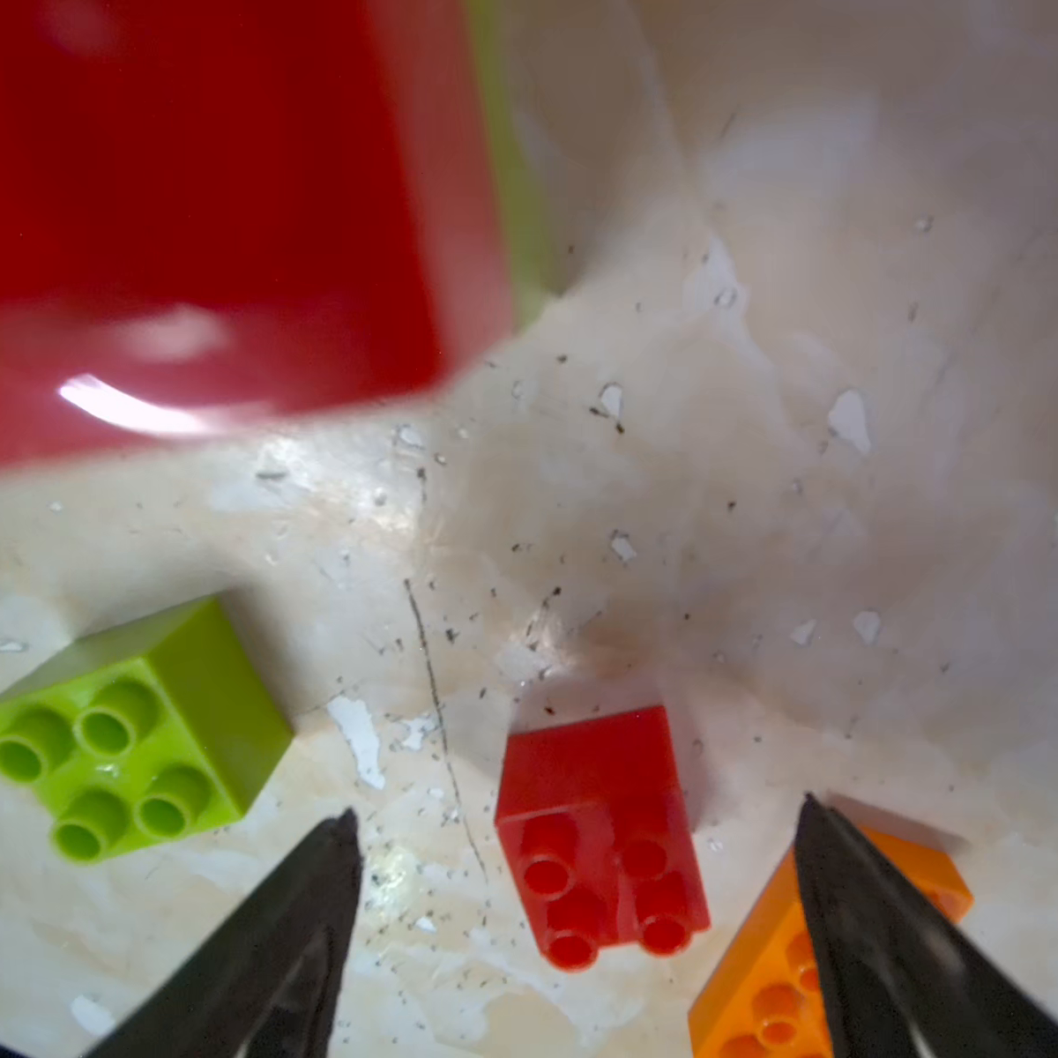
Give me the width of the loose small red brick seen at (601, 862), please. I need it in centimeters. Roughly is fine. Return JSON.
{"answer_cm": 3}

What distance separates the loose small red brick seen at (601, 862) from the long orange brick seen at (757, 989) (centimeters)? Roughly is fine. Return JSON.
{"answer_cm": 6}

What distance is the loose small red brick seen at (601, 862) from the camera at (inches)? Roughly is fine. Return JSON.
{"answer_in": 4}

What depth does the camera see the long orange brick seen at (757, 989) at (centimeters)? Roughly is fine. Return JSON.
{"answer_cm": 12}

